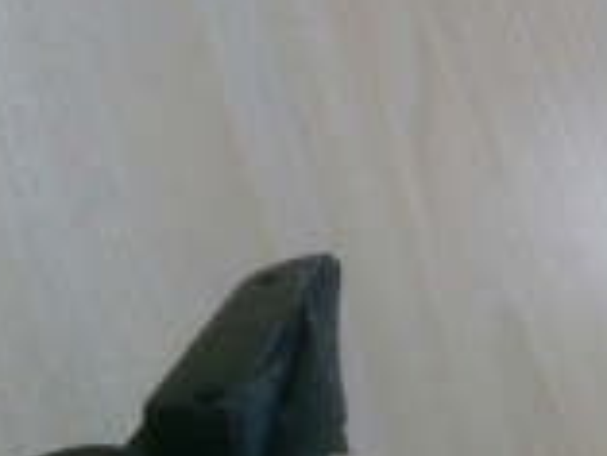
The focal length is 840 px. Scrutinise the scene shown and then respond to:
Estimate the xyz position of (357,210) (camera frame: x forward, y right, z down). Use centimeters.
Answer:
(22.0, 1.5, -0.4)

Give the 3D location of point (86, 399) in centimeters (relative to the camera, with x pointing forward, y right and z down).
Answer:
(17.4, -4.0, 3.4)

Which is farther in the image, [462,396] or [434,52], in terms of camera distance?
[434,52]

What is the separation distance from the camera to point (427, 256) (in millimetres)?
227

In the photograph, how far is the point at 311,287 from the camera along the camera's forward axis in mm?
94

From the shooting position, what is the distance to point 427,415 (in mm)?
211

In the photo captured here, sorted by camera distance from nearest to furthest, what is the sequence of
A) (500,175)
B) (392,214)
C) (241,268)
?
(241,268) < (392,214) < (500,175)

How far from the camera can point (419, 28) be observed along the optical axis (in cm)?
25.3

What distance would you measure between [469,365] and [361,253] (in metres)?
0.043

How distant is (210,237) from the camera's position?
198 millimetres

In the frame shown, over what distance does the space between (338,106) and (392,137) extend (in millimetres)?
18

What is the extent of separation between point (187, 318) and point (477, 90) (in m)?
0.121

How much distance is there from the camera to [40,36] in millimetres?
193

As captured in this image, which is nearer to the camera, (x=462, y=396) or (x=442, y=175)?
(x=462, y=396)

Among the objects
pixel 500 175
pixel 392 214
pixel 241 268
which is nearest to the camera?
pixel 241 268

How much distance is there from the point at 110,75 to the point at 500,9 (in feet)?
0.452

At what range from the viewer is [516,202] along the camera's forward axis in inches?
9.89

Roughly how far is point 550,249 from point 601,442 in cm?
6.1

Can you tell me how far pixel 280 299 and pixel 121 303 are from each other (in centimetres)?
10.0

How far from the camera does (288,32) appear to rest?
227mm

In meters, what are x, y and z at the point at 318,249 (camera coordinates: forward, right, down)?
(0.211, 0.005, 0.005)

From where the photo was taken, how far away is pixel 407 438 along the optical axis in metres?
0.206
